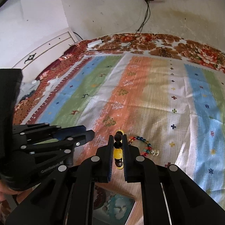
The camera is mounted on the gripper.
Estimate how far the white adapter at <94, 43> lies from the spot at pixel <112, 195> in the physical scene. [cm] 109.2 centimetres
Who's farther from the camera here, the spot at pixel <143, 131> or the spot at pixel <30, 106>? The spot at pixel <30, 106>
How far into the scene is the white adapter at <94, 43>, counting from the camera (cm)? 85.3 centimetres
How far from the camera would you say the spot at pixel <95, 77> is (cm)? 50.0 centimetres
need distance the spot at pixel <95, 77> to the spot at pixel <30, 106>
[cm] 40.9 centimetres
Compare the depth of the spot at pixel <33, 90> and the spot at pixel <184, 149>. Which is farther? The spot at pixel <33, 90>
